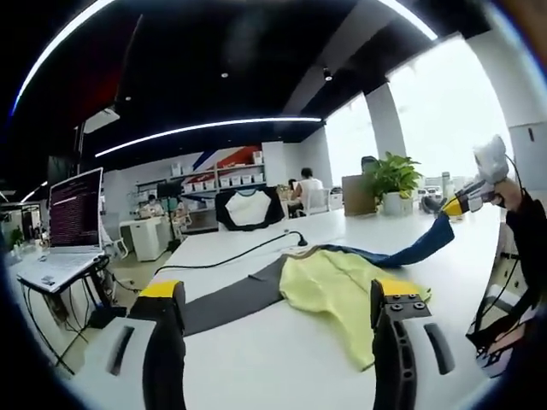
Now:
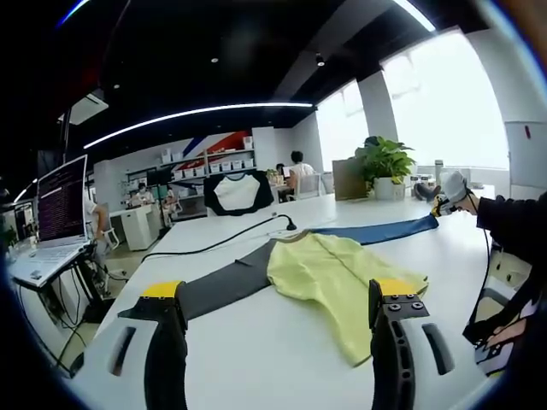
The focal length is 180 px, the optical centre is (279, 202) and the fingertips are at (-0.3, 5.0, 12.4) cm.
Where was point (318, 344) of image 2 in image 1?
[326, 353]
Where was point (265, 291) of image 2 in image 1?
[278, 305]
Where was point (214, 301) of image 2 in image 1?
[227, 315]
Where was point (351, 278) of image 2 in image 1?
[360, 292]
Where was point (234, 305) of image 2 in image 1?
[247, 318]
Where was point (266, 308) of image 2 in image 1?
[278, 321]
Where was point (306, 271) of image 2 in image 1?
[317, 285]
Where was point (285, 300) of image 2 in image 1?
[297, 313]
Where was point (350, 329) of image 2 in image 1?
[359, 338]
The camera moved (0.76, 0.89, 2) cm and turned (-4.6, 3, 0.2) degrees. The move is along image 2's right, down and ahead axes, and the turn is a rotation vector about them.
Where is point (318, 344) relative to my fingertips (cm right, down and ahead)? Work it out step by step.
Same point in image 1: (326, 353)
Lens distortion: too large to triangulate
Estimated depth ≈ 16.4 cm
Right of the camera ≈ 4.7 cm
Down from the camera ≈ 17.2 cm
From the fingertips = (right, down, depth) − fingertips = (4.7, 17.2, 16.4) − (-0.3, 5.0, 12.4) = (5.0, 12.2, 4.0) cm
Would closing now pinch that exact spot? no
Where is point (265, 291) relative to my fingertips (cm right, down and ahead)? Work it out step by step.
Same point in image 1: (278, 305)
Lens distortion: too large to triangulate
Estimated depth ≈ 29.7 cm
Right of the camera ≈ -2.6 cm
Down from the camera ≈ 16.1 cm
From the fingertips = (right, down, depth) − fingertips = (-2.6, 16.1, 29.7) − (-0.3, 5.0, 12.4) = (-2.3, 11.1, 17.3) cm
Would closing now pinch that exact spot? no
